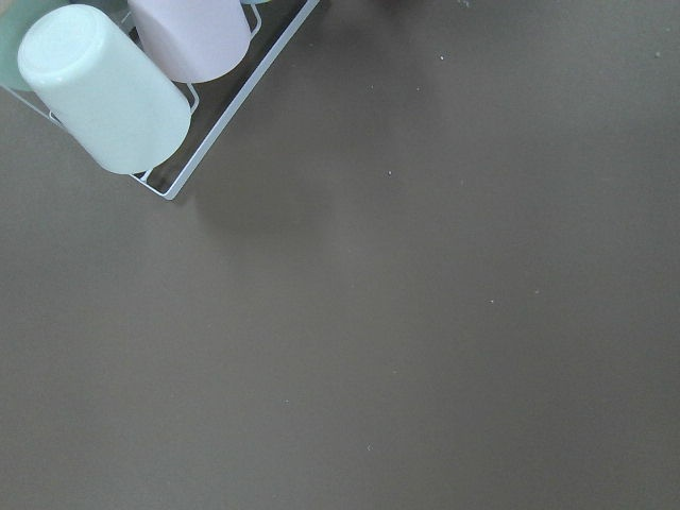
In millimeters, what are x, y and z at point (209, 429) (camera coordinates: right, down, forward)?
(-103, 136, 391)

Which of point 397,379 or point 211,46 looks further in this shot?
point 397,379

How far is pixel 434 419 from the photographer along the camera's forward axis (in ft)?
1.26

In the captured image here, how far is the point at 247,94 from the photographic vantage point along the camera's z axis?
1.398 feet

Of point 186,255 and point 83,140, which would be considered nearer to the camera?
point 83,140

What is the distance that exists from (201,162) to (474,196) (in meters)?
0.23

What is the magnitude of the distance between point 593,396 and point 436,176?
0.21 m

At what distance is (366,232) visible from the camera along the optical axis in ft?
1.33

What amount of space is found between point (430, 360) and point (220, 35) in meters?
0.28

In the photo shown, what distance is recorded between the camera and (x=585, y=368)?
38.3cm

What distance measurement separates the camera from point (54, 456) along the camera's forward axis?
15.49 inches

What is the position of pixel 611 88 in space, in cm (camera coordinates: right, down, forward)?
(22.7, -14.2, 41.3)

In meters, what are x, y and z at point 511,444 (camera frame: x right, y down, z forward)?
(0.131, 0.143, 0.378)

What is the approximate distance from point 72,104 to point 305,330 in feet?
0.74

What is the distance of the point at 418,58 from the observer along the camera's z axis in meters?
0.42

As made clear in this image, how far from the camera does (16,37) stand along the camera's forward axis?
0.29 m

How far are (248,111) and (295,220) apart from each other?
10.5 cm

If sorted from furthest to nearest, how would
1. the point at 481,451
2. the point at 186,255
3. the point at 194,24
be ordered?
the point at 186,255, the point at 481,451, the point at 194,24

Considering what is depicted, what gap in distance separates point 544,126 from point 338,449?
31.1 cm

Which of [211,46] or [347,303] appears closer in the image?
[211,46]

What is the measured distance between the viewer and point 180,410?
1.292ft

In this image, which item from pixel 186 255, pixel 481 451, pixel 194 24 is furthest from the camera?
pixel 186 255

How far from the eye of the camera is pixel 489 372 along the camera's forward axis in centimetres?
38.6
